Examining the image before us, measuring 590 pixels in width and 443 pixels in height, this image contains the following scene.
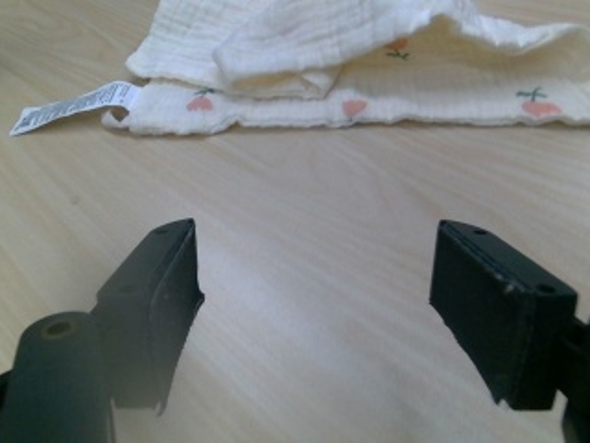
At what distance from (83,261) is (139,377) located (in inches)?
5.64

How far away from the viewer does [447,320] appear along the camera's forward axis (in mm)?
93

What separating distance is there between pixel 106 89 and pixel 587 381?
280 millimetres

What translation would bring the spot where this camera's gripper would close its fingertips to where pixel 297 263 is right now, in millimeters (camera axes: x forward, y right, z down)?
(64, -3, 12)

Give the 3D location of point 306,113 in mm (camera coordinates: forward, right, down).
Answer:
(230, 7, -62)

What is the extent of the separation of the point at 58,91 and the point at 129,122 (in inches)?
3.59

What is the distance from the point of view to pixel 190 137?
0.235 metres

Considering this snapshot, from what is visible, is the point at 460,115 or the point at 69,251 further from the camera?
the point at 460,115

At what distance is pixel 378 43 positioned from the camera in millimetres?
217

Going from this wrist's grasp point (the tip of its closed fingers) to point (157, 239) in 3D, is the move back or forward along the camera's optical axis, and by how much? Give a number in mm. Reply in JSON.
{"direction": "back", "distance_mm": 24}

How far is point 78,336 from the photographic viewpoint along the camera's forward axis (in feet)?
0.205

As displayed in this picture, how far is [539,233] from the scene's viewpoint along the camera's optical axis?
172 millimetres

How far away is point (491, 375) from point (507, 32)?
210 mm

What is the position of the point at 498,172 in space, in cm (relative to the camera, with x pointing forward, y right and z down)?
(19.3, 9.7, -2.3)

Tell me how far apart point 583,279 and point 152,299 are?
163mm

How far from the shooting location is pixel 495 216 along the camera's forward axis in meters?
0.179

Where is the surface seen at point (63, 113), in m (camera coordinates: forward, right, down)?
(0.252, -0.150, -0.070)

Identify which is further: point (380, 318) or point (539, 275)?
point (380, 318)

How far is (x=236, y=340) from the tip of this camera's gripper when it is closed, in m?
0.067

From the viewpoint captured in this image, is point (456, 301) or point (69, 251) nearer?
point (456, 301)

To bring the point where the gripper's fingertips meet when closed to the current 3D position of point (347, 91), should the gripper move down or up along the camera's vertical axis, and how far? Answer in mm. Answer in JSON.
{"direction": "up", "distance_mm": 83}

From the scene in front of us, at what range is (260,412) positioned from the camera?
142mm

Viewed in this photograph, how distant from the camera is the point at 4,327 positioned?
174 mm

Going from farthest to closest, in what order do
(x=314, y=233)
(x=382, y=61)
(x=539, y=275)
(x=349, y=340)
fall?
(x=382, y=61) > (x=314, y=233) > (x=349, y=340) > (x=539, y=275)

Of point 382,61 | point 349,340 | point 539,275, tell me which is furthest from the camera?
point 382,61

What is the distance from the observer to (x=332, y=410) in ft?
0.458

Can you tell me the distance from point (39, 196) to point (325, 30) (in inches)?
7.43
